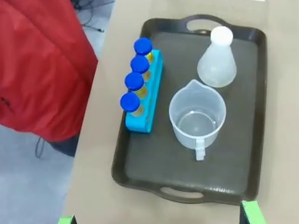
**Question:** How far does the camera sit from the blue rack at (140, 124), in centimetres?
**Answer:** 55.6

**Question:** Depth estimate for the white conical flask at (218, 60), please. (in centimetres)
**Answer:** 53.7

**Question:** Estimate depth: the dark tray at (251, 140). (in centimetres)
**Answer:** 56.7

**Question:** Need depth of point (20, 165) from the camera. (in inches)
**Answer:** 63.6

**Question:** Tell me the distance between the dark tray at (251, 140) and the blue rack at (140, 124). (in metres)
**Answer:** 0.227

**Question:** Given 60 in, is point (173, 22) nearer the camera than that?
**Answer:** Yes

